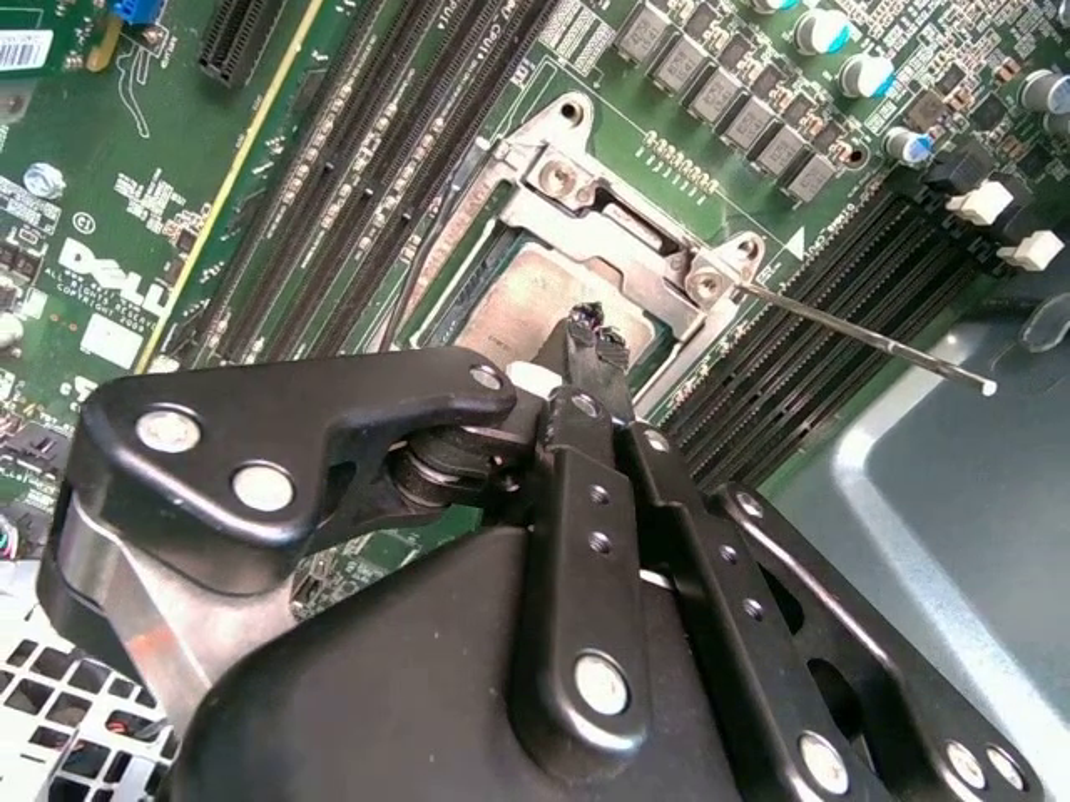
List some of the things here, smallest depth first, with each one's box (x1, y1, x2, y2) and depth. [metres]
1. black memory slot: [199, 0, 284, 89]; 0.132 m
2. silver capacitor: [794, 8, 851, 55]; 0.137 m
3. black memory slot: [264, 0, 498, 361]; 0.140 m
4. black memory slot: [313, 0, 557, 356]; 0.140 m
5. silver capacitor: [839, 53, 894, 99]; 0.141 m
6. black memory slot: [194, 0, 393, 353]; 0.142 m
7. black memory slot: [221, 0, 448, 361]; 0.145 m
8. silver capacitor: [884, 127, 933, 167]; 0.148 m
9. silver capacitor: [1043, 114, 1070, 139]; 0.151 m
10. silver capacitor: [23, 162, 65, 200]; 0.152 m
11. green motherboard: [0, 0, 1070, 556]; 0.155 m
12. black memory slot: [665, 189, 990, 491]; 0.169 m

